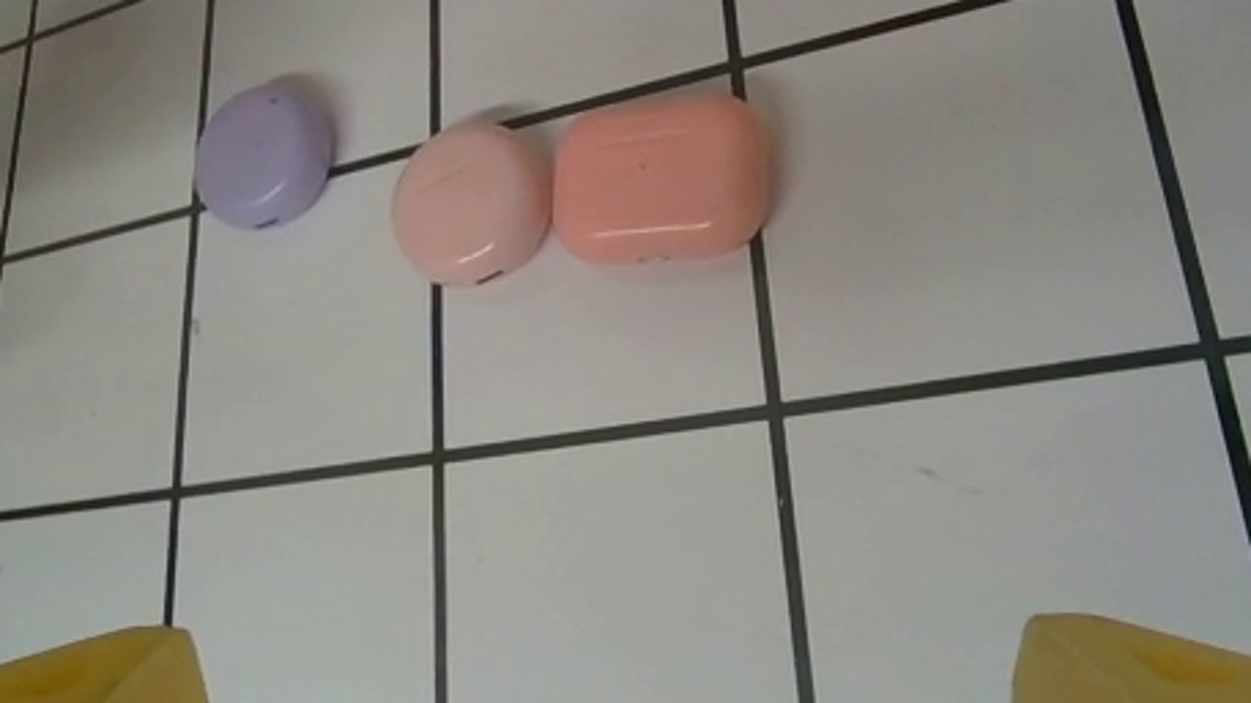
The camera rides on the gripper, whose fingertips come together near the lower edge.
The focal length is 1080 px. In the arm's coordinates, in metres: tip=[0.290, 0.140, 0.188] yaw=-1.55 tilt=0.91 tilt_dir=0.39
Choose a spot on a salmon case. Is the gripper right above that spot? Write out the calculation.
Salmon case: at (658, 179)
Going straight down, the gripper lands at: (933, 681)
Error right in the image ≈ -0.050 m
Error up in the image ≈ 0.125 m
Image right, in the arm's axes = (cos(yaw), sin(yaw)) = (cos(-1.55), sin(-1.55)) = (0.021, -1.000)
Image up, in the arm's axes = (-sin(yaw), cos(yaw)) = (1.000, 0.021)
Move = error right × image right + error up × image up = -0.050 × (0.021, -1.000) + 0.125 × (1.000, 0.021) = (0.124, 0.053) m
New position = tip + move = (0.290, 0.140) + (0.124, 0.053) = (0.414, 0.193) m
Length of the move = √(0.124² + 0.053²) = 0.135 m
Lined up (within 0.02 m)? 0.135 ≥ 0.02, so no
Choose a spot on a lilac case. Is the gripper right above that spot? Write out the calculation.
Lilac case: at (266, 154)
Going straight down, the gripper lands at: (933, 681)
Error right in the image ≈ -0.191 m
Error up in the image ≈ 0.168 m
Image right, in the arm's axes = (cos(yaw), sin(yaw)) = (cos(-1.55), sin(-1.55)) = (0.021, -1.000)
Image up, in the arm's axes = (-sin(yaw), cos(yaw)) = (1.000, 0.021)
Move = error right × image right + error up × image up = -0.191 × (0.021, -1.000) + 0.168 × (1.000, 0.021) = (0.164, 0.195) m
New position = tip + move = (0.290, 0.140) + (0.164, 0.195) = (0.454, 0.335) m
Length of the move = √(0.164² + 0.195²) = 0.255 m
Lined up (within 0.02 m)? 0.255 ≥ 0.02, so no
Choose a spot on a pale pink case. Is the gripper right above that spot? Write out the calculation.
Pale pink case: at (472, 203)
Going straight down, the gripper lands at: (933, 681)
Error right in the image ≈ -0.107 m
Error up in the image ≈ 0.130 m
Image right, in the arm's axes = (cos(yaw), sin(yaw)) = (cos(-1.55), sin(-1.55)) = (0.021, -1.000)
Image up, in the arm's axes = (-sin(yaw), cos(yaw)) = (1.000, 0.021)
Move = error right × image right + error up × image up = -0.107 × (0.021, -1.000) + 0.130 × (1.000, 0.021) = (0.128, 0.110) m
New position = tip + move = (0.290, 0.140) + (0.128, 0.110) = (0.418, 0.250) m
Length of the move = √(0.128² + 0.110²) = 0.169 m
Lined up (within 0.02 m)? 0.169 ≥ 0.02, so no
